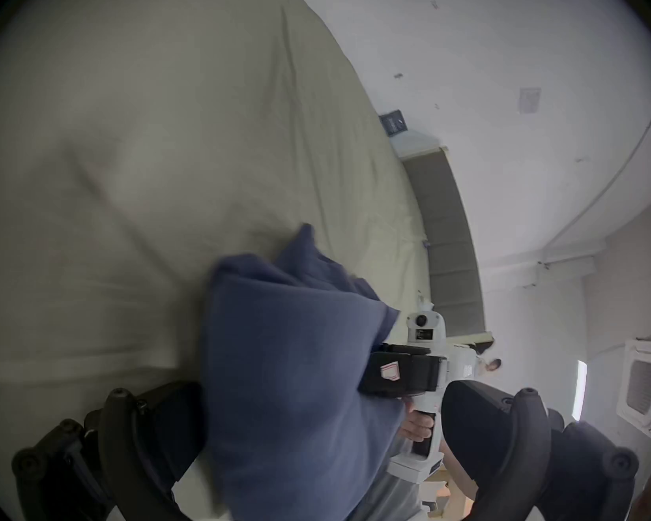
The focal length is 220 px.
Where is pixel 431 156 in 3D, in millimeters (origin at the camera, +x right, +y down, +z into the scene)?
(648, -652, 1200)

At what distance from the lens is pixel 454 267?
103.1 cm

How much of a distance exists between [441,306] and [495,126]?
4.011 ft

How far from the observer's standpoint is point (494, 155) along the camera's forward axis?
1.196 m

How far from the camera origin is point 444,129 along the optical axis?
1.126m

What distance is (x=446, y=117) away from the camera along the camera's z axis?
3.443 feet

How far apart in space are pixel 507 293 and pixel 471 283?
2.142 meters

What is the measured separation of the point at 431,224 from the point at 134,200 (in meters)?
1.239

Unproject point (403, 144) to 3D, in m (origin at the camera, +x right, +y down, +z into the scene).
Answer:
(0.481, -0.728, 1.227)

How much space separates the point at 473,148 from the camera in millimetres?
1200

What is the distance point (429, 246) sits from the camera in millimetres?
1093

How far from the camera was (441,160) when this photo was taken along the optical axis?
3.872 ft

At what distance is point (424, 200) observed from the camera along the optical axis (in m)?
1.154

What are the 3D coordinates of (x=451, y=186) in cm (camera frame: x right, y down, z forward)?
(72.5, -44.3, 113.2)

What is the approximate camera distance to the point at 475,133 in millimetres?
1100
